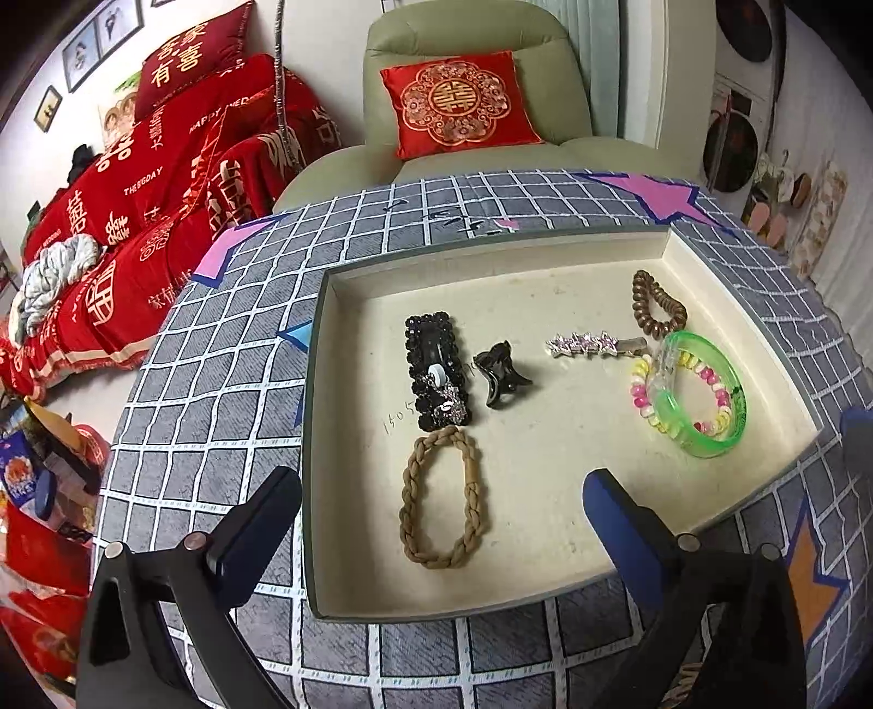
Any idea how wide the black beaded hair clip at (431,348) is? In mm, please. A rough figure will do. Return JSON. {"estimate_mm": 27}
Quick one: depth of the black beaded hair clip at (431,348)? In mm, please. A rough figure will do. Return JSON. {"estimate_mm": 190}
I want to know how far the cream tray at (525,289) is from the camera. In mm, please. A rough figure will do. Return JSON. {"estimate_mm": 229}
